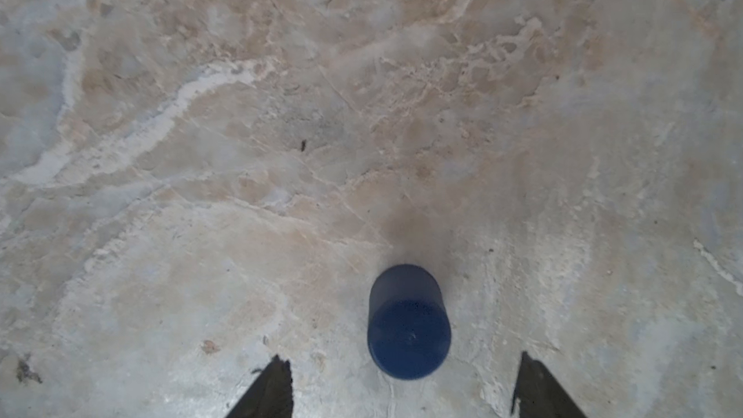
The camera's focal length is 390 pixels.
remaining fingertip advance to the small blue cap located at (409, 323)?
20 millimeters
